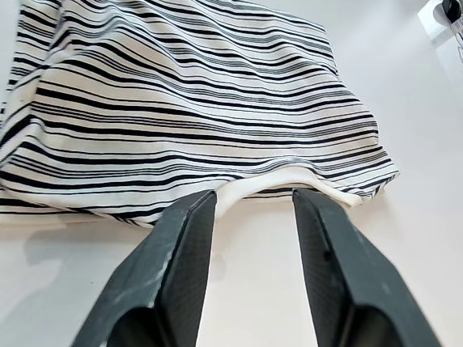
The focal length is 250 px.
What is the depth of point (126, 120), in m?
0.16
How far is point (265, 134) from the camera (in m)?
0.22
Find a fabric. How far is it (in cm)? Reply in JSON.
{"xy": [160, 89], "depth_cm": 17.8}
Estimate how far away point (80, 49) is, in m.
0.16
